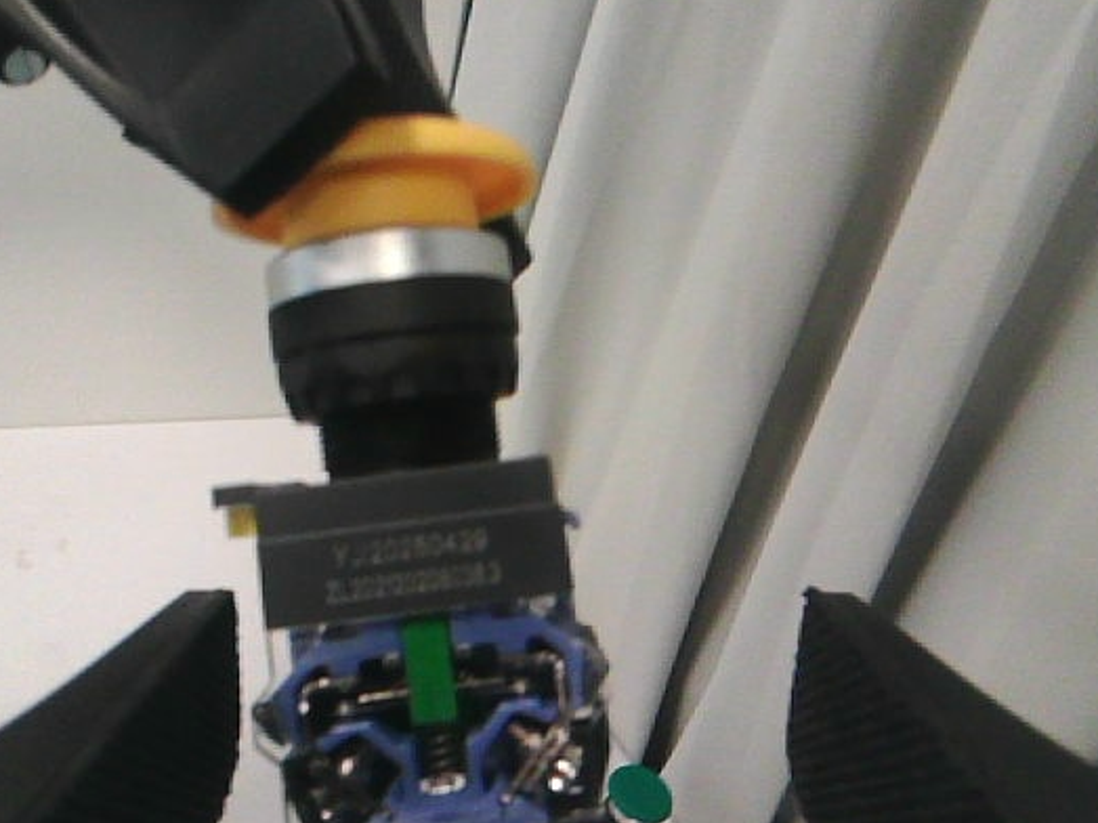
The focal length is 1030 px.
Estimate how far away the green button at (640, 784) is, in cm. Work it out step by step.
True size ≈ 3.2 cm
Endpoints: (640, 765), (640, 821)
Apparent size = 821 - 765 = 56 px
Distance from the camera = focal length × true size / apparent size = 1030 × 3.2 / 56 = 58.9 cm
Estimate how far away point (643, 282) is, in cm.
67.1
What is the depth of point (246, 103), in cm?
9.7
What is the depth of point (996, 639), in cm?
46.6
